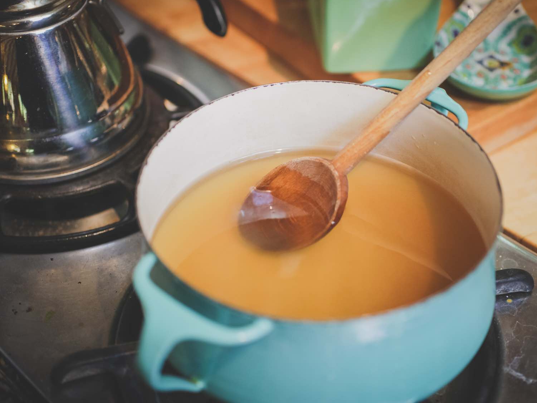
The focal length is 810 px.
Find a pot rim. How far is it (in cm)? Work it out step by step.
Position in the image: (348, 319)
Edge pixels: (135, 198), (494, 245)
Apparent size = √((494 − 135)² + (245 − 198)²) = 362 px
Actual size ≈ 19.1 cm
Distance from the camera = focal length × actual size / apparent size = 810 × 19.1 / 362 = 42.7 cm
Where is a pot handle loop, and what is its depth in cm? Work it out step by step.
Position in the image: (179, 330)
Edge pixels: (133, 284), (245, 344)
Apparent size = √((245 − 133)² + (344 − 284)²) = 127 px
Actual size ≈ 6.7 cm
Distance from the camera = focal length × actual size / apparent size = 810 × 6.7 / 127 = 42.7 cm
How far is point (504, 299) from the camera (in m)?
0.568
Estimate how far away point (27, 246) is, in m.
0.600
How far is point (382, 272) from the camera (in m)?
0.554
